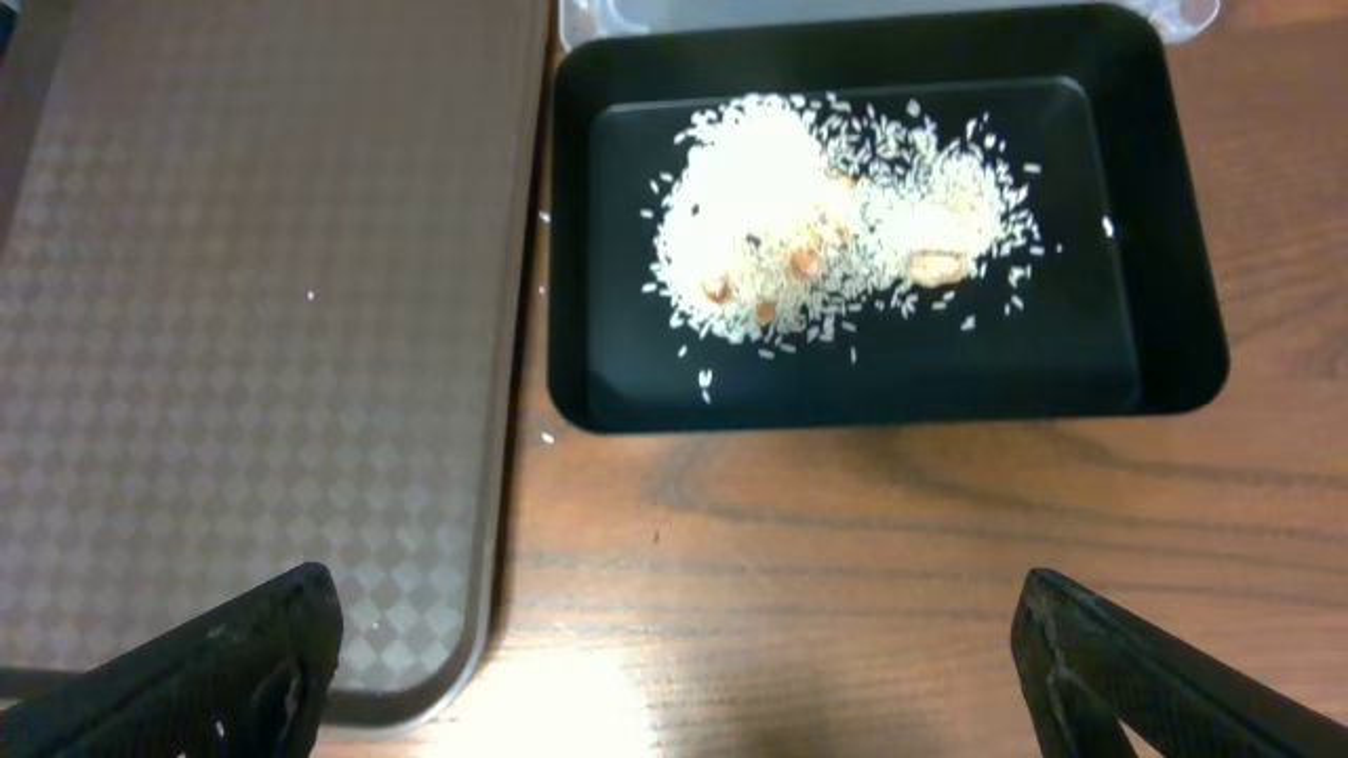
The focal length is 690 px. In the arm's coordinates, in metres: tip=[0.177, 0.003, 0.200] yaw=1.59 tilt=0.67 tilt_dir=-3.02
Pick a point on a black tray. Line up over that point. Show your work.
Black tray: pixel (1111, 346)
Where the gripper would land: (707, 569)
Offset right in the picture: about 0.184 m
Offset up in the picture: about 0.098 m
Picture right, in the arm's axes = (cos(yaw), sin(yaw)) = (cos(1.59), sin(1.59)) = (-0.019, 1.000)
Picture up, in the arm's axes = (-sin(yaw), cos(yaw)) = (-1.000, -0.019)
Move = offset right * picture right + offset up * picture up = 0.184 * (-0.019, 1.000) + 0.098 * (-1.000, -0.019) = (-0.101, 0.182) m
New position = tip + move = (0.177, 0.003) + (-0.101, 0.182) = (0.076, 0.185) m
Length of the move = sqrt((-0.101)^2 + 0.182^2) = 0.208 m
Lined up before the move (within 0.02 m)? 0.208 >= 0.02, so no
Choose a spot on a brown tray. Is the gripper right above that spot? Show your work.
Brown tray: pixel (268, 150)
Where the gripper would land: (707, 569)
Offset right in the picture: about -0.230 m
Offset up in the picture: about 0.211 m
Picture right, in the arm's axes = (cos(yaw), sin(yaw)) = (cos(1.59), sin(1.59)) = (-0.019, 1.000)
Picture up, in the arm's axes = (-sin(yaw), cos(yaw)) = (-1.000, -0.019)
Move = offset right * picture right + offset up * picture up = -0.230 * (-0.019, 1.000) + 0.211 * (-1.000, -0.019) = (-0.207, -0.234) m
New position = tip + move = (0.177, 0.003) + (-0.207, -0.234) = (-0.030, -0.231) m
Length of the move = sqrt((-0.207)^2 + (-0.234)^2) = 0.312 m
Lined up (within 0.02 m)? 0.312 >= 0.02, so no
